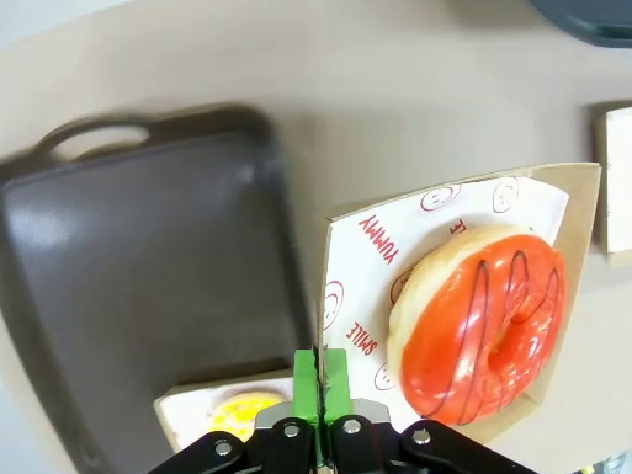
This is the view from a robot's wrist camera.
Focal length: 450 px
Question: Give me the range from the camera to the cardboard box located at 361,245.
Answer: 13.8 centimetres

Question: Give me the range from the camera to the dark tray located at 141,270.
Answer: 35.4 centimetres

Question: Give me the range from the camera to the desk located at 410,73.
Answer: 32.5 centimetres

